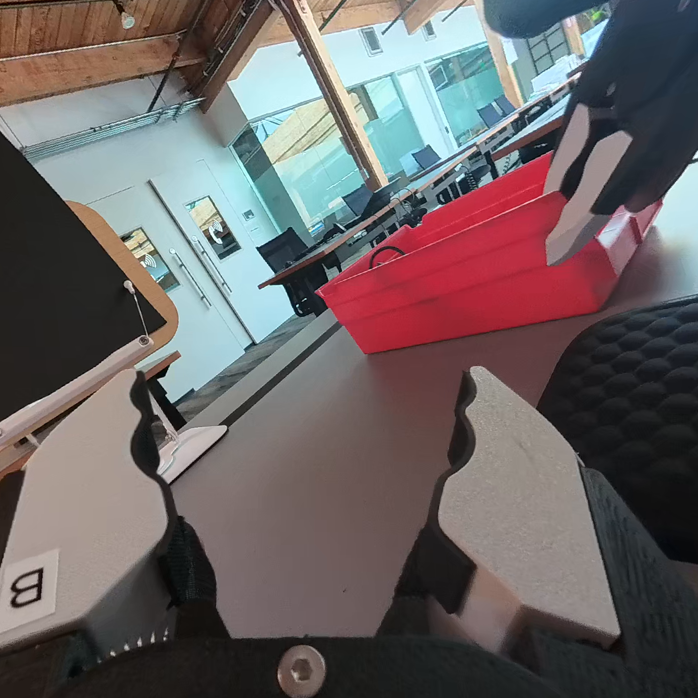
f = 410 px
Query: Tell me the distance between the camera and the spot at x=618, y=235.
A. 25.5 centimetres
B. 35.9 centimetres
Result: B
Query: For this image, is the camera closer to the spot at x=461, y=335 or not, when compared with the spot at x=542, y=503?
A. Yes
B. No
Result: B
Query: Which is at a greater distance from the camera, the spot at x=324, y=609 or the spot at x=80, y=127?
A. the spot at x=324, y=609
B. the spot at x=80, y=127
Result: B
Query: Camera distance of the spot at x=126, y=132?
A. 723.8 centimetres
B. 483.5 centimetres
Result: B
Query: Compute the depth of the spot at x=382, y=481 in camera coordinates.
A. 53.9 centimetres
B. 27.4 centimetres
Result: B
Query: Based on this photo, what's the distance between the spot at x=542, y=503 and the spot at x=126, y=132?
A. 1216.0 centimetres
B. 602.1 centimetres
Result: B
